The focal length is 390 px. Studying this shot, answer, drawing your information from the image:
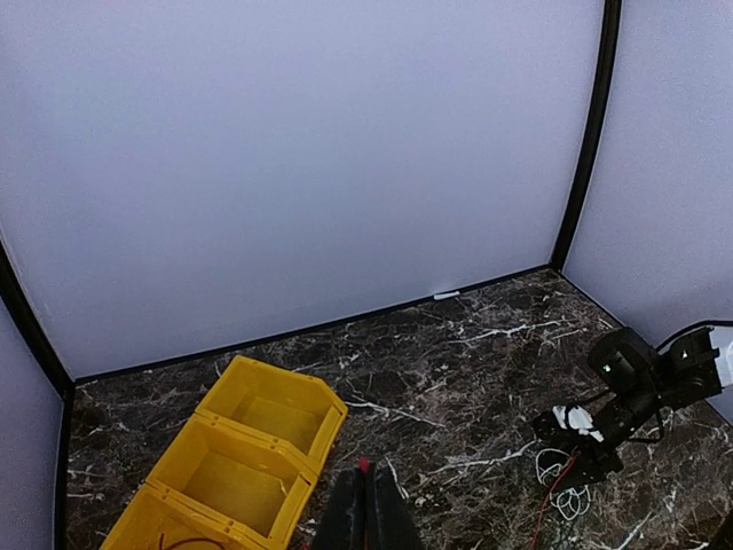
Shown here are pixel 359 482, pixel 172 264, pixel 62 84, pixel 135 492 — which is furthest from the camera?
pixel 172 264

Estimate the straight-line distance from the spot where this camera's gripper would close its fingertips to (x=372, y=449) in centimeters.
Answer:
47.4

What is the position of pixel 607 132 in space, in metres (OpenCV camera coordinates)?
(0.592, -0.341, 0.755)

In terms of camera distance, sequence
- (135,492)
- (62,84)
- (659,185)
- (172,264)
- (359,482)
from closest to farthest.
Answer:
(359,482), (62,84), (135,492), (172,264), (659,185)

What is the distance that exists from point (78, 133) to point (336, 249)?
464 millimetres

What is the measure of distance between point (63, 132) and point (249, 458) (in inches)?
20.10

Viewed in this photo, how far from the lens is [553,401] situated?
0.588 m

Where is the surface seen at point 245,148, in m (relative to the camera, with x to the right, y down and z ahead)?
(-0.162, -0.186, 0.535)

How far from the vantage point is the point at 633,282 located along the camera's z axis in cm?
77.4

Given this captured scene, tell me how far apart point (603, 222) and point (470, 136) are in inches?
17.63

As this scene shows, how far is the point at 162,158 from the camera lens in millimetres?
490

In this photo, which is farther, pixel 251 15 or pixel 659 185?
pixel 659 185

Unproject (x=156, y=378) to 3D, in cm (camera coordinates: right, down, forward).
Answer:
(-35.0, 17.8, 61.0)

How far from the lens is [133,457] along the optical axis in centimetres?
47.9

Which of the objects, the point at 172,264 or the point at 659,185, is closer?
the point at 172,264

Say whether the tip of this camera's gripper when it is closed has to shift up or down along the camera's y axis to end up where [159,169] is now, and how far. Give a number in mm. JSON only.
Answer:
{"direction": "up", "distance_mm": 207}

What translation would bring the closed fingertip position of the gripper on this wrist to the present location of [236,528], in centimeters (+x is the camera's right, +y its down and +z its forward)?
(-13.1, 21.5, 25.5)

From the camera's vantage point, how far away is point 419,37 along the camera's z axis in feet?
1.758

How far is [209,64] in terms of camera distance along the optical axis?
0.447m

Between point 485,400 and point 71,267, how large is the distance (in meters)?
0.698

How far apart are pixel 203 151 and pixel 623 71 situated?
2.891 ft

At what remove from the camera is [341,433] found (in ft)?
1.799

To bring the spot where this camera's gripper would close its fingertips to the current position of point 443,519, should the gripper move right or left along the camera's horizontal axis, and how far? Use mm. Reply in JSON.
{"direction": "right", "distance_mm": 110}

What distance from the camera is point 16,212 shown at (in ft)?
1.381

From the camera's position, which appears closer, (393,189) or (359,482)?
(359,482)

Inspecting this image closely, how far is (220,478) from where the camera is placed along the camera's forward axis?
18.42 inches

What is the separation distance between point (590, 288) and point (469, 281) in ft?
1.167
